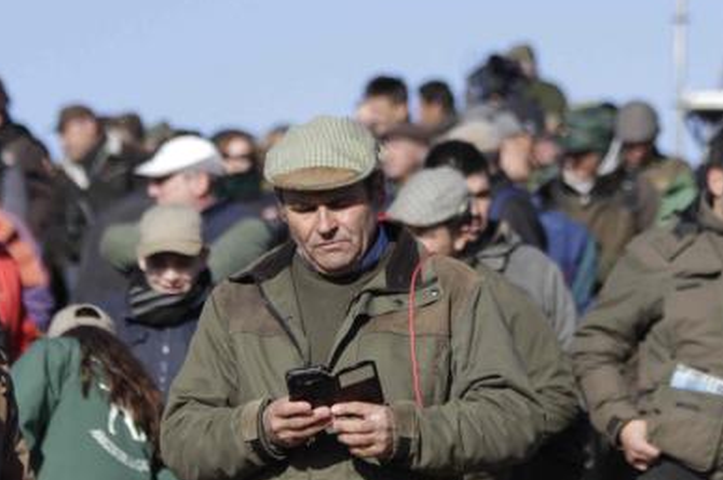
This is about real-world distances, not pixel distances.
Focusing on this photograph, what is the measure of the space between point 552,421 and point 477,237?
598 cm

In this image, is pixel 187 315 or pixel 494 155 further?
pixel 494 155

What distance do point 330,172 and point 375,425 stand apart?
88 cm

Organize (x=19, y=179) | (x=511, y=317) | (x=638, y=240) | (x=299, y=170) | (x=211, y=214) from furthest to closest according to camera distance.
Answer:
(x=19, y=179) > (x=211, y=214) > (x=638, y=240) > (x=511, y=317) > (x=299, y=170)

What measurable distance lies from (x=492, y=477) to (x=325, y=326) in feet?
18.1

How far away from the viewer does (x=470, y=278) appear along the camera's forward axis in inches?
514

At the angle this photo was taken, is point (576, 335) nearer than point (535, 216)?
Yes

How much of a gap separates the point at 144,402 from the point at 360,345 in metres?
4.03

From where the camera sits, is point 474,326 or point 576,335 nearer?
point 474,326

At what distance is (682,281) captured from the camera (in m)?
18.3

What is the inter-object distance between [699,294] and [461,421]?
5.89 m

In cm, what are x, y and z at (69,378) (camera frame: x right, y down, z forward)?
(-95, 45, 1656)

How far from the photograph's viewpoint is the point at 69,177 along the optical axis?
101 feet

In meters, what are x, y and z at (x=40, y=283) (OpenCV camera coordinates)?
(-1.36, 0.18, 21.41)

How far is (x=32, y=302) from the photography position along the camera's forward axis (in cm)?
2144

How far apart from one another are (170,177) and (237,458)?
32.5ft

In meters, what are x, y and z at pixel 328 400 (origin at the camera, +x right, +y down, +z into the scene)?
(-0.08, 0.38, 11.99)

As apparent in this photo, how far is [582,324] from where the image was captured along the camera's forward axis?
18.9 metres

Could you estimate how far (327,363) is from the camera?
12671 millimetres

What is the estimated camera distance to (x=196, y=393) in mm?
12945

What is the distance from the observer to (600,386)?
1863cm

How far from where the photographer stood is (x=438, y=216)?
62.8ft

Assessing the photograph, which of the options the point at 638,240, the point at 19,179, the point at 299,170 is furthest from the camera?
the point at 19,179
